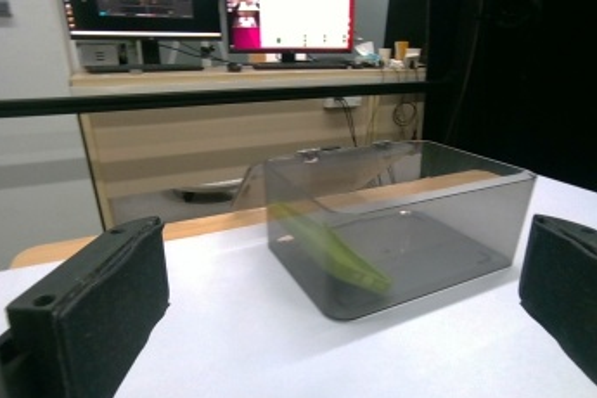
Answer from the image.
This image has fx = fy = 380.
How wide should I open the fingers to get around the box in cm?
25.4
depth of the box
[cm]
28.7
